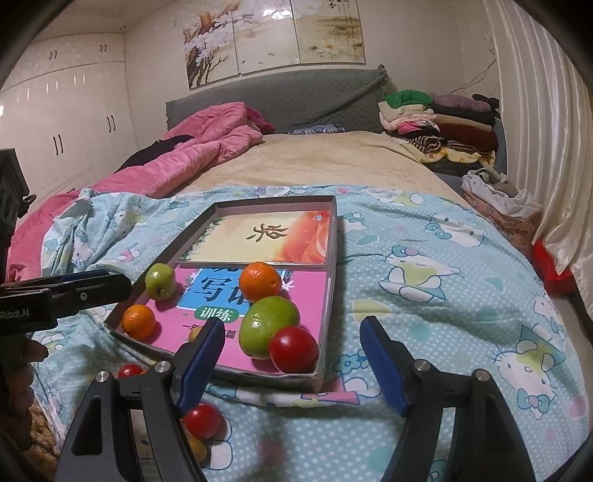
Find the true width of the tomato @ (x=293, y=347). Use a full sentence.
The span of the tomato @ (x=293, y=347) from edge to edge is 1.2 inches.
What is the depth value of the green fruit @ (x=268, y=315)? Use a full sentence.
The range from the camera to the green fruit @ (x=268, y=315) is 6.3 inches.
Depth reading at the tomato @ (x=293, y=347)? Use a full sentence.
The tomato @ (x=293, y=347) lies at roughly 5.1 inches from the camera.
